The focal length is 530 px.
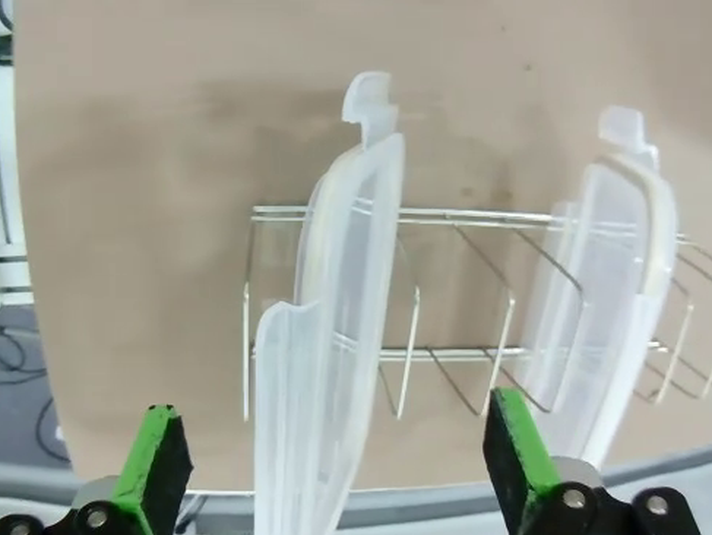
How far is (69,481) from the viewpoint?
4.433ft

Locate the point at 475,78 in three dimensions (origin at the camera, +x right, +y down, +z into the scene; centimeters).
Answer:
(6.8, -10.7, 28.3)

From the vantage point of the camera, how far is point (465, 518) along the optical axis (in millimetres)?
1477

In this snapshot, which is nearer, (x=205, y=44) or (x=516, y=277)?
(x=205, y=44)

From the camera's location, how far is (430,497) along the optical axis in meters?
1.54

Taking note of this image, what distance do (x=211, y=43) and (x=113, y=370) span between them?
0.690 ft

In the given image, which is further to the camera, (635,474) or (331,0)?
(635,474)

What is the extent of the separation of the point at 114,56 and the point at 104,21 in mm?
21

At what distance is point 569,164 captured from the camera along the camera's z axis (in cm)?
30.8

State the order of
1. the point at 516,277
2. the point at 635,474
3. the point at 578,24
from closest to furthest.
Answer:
the point at 578,24 → the point at 516,277 → the point at 635,474

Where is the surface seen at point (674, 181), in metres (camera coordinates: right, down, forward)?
(0.223, -0.061, 0.323)

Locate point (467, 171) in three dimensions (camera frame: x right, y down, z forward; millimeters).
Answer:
(65, -56, 301)

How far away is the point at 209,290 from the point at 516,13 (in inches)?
9.50

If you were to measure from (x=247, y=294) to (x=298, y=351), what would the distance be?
0.558 feet

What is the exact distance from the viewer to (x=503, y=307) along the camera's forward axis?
33.6cm

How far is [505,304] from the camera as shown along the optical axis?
33.4cm

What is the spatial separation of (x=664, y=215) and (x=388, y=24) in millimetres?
178

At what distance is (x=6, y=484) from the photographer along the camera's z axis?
1323 millimetres

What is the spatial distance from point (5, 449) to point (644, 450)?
163.9 cm

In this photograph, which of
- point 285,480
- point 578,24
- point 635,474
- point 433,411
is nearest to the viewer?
point 285,480

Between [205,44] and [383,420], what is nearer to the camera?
[205,44]

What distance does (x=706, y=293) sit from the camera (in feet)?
1.18

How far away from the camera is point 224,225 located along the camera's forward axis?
0.29 m
